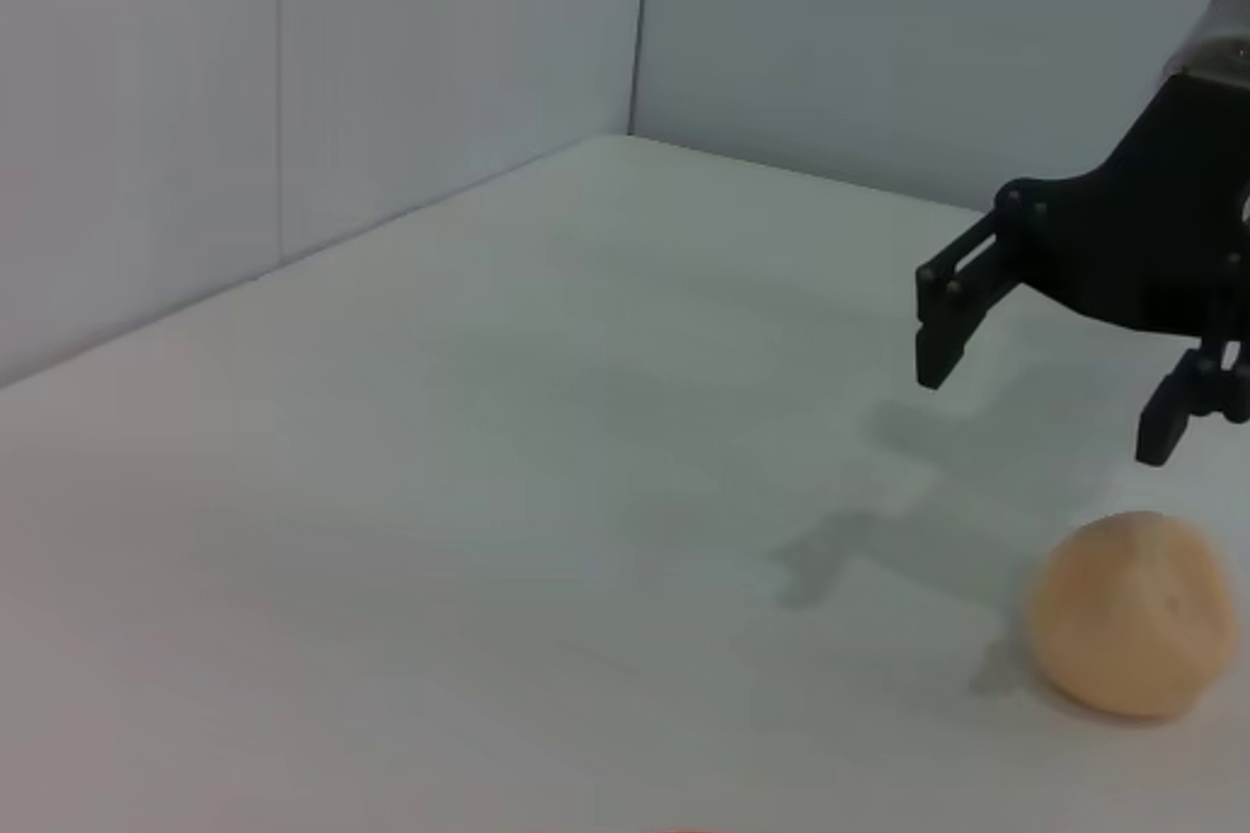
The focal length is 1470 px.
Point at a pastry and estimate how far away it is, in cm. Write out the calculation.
Position in the image: (1137, 616)
Endpoints: (1025, 616), (1236, 616)
Span in the image = 1236 − 1025 = 211 px
Real span ≈ 6.2 cm
Depth = focal length × real span / span in the image = 1470 × 6.2 / 211 = 43.2 cm
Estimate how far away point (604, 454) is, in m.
0.552
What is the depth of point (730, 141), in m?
0.977
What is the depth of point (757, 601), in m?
0.474
